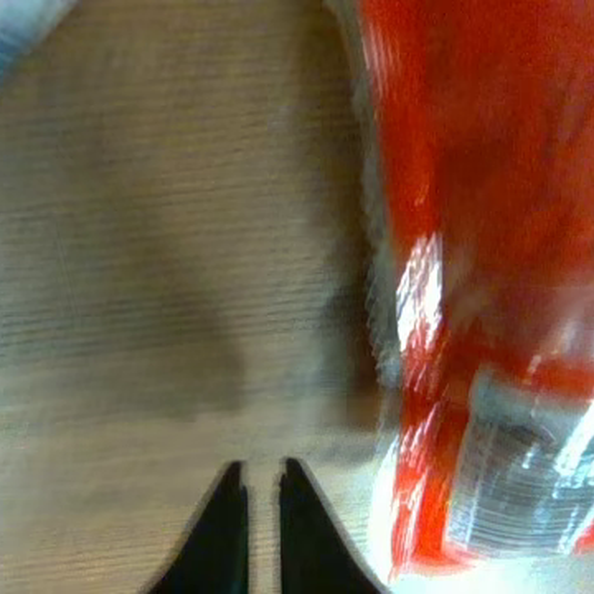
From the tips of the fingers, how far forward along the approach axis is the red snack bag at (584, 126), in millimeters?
approx. 12 mm
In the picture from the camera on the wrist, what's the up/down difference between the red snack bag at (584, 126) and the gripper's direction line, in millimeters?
60 mm up
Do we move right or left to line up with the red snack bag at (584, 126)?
right
